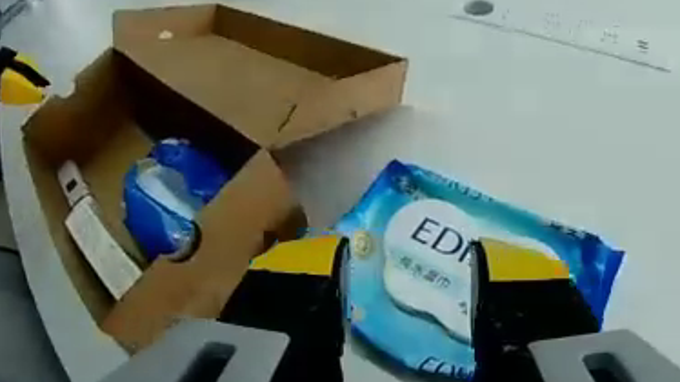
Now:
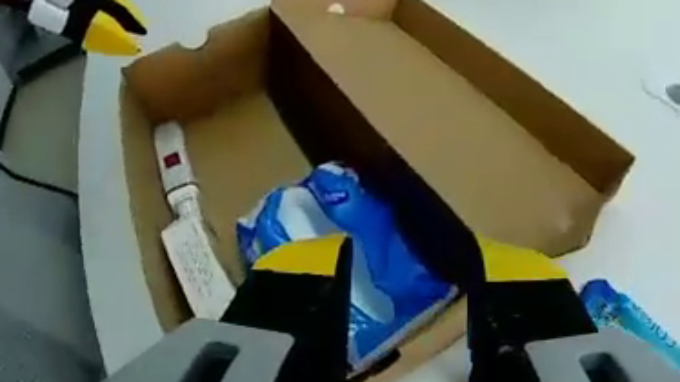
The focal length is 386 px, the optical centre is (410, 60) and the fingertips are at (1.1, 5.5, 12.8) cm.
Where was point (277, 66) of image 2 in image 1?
[134, 97]
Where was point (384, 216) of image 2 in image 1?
[205, 157]
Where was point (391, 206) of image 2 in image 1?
[212, 150]
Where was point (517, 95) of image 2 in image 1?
[307, 50]
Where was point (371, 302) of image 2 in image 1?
[189, 205]
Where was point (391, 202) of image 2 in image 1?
[212, 148]
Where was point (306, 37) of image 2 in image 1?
[143, 60]
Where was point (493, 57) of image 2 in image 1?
[290, 30]
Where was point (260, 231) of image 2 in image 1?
[127, 194]
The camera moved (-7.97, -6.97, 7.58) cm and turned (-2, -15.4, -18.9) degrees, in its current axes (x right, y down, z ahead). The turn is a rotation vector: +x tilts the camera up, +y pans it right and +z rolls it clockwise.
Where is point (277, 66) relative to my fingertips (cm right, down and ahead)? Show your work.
Same point in image 1: (134, 97)
Lens distortion: too large to triangulate
Estimated depth: about 34.9 cm
Right of the camera: about -12.6 cm
Down from the camera: about 0.6 cm
From the fingertips = (right, down, depth) - fingertips = (-12.6, 0.6, 34.9) - (1.1, 5.5, 12.8) = (-13.7, -4.9, 22.1) cm
Between the fingers? no
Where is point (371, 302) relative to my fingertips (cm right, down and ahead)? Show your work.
Same point in image 1: (189, 205)
Lens distortion: too large to triangulate
Estimated depth: about 16.3 cm
Right of the camera: about -1.9 cm
Down from the camera: about 12.0 cm
From the fingertips = (right, down, depth) - fingertips = (-1.9, 12.0, 16.3) - (1.1, 5.5, 12.8) = (-3.0, 6.5, 3.5) cm
Between the fingers? no
